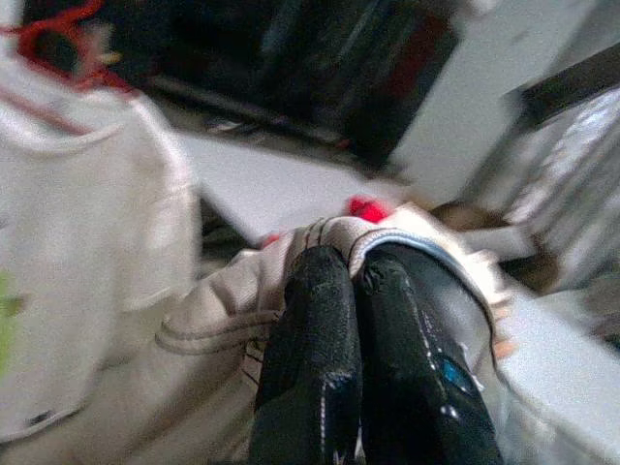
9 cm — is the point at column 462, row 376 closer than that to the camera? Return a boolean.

True

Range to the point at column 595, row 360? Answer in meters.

0.819 m.

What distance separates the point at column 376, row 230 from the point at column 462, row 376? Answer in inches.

2.0 in.

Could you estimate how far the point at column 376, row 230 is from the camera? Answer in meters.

0.105 m.

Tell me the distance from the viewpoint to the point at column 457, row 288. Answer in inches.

4.9 in.

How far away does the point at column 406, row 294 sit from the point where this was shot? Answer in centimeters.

7.3 cm.

